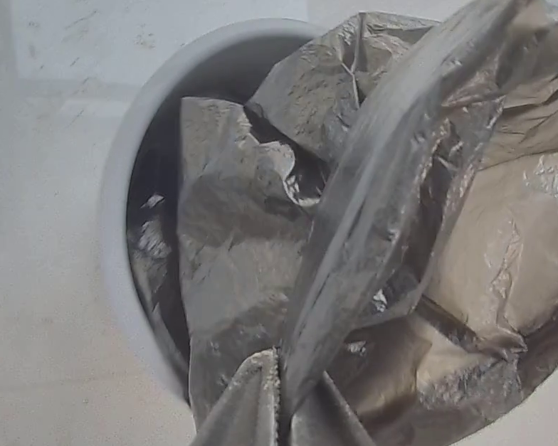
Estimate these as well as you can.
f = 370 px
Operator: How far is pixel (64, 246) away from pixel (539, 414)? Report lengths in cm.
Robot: Close to 133.8 cm.
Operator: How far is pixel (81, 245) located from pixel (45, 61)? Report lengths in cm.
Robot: About 20.2 cm apart.
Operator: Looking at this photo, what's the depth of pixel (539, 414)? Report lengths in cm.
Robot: That's 97.0 cm.
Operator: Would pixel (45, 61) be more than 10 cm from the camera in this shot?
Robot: yes
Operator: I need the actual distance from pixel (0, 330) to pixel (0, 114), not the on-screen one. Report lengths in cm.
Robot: Close to 21.3 cm.
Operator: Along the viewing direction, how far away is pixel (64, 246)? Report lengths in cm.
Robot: The camera is 33.7 cm from pixel (64, 246).
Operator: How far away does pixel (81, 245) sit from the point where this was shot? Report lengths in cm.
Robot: It's roughly 34.6 cm from the lens.
